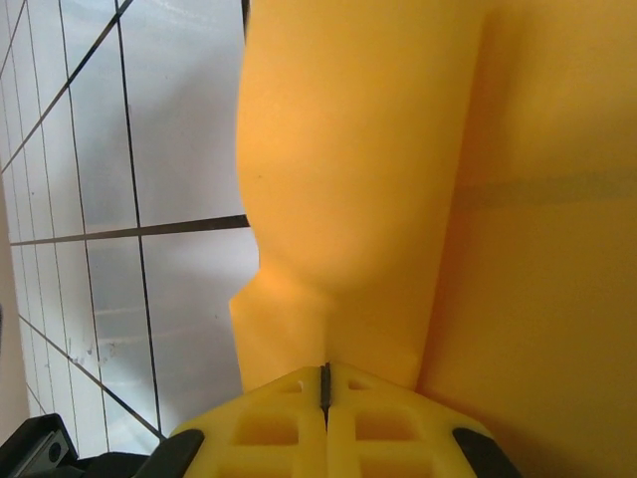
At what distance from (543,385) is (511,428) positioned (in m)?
0.011

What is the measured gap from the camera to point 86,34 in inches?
8.53

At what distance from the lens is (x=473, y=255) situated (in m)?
0.070

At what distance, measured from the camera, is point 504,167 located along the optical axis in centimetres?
6.5

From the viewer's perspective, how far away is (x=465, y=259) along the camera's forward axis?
71mm

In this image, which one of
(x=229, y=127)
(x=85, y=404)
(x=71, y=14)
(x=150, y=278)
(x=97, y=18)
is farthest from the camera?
(x=85, y=404)

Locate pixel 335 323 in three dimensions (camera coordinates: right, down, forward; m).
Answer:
(0.004, 0.018, 0.090)

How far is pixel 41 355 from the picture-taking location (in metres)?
0.440

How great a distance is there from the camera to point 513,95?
2.46 inches

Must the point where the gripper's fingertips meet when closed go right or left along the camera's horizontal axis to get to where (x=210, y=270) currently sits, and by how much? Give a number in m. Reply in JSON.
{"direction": "left", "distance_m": 0.040}

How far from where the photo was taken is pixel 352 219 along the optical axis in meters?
0.082

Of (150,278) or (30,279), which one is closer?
(150,278)

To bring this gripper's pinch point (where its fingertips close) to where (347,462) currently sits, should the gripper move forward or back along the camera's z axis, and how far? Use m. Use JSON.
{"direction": "back", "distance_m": 0.038}

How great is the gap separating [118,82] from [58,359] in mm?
301

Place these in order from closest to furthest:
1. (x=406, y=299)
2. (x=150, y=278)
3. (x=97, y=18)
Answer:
(x=406, y=299) → (x=150, y=278) → (x=97, y=18)

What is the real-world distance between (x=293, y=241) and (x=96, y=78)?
18.5cm

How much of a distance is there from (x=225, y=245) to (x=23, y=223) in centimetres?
44.2

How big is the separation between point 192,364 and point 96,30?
0.179 metres

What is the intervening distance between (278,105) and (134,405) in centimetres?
19.5

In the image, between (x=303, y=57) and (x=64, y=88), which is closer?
(x=303, y=57)

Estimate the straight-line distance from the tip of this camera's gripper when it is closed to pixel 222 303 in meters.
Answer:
0.056

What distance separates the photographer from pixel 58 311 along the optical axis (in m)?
0.346

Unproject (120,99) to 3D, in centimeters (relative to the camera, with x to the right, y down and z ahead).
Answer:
(-9.5, -6.9, 18.7)

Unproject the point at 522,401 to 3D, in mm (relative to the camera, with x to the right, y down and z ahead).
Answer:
(35, 27, 66)

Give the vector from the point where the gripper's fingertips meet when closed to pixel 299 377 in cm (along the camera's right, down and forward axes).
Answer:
(-0.6, -0.6, -1.1)

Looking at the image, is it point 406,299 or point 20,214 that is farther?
point 20,214

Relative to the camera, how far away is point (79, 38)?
0.743 feet
